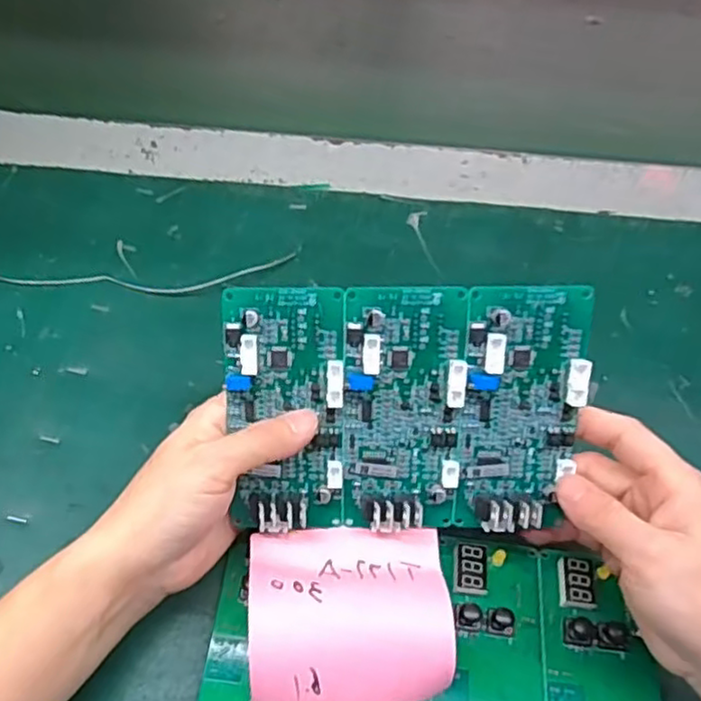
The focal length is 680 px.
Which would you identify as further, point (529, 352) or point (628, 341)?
point (628, 341)

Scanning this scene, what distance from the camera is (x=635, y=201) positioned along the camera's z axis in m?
0.461

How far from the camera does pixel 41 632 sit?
24.0cm

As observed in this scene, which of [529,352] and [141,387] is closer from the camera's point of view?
[529,352]

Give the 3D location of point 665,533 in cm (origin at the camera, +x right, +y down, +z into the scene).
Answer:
(11.9, 7.2, 25.8)

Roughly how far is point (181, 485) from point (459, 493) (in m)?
0.123

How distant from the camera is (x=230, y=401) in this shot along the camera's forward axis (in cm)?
28.8

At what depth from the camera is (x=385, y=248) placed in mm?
437

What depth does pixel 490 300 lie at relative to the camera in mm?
286

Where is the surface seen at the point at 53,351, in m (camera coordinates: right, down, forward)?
(-0.172, 0.003, 0.386)

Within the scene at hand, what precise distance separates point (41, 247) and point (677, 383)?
38.4cm

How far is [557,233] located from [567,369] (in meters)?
0.178

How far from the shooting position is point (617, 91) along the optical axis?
21.20 inches

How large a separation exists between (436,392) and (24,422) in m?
0.228

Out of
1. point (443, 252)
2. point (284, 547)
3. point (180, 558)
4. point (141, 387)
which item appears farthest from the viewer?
point (443, 252)

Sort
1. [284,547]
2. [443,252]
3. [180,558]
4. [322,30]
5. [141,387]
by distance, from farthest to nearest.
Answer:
[322,30], [443,252], [141,387], [284,547], [180,558]

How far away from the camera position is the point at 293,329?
284 millimetres

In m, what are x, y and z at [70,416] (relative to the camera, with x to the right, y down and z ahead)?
(-0.156, 0.039, 0.364)

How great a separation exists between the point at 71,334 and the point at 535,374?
0.262 m

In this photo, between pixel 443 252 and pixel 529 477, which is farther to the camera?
pixel 443 252

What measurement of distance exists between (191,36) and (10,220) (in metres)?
0.213

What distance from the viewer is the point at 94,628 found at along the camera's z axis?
254mm

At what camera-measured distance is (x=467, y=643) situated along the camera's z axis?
0.294 metres
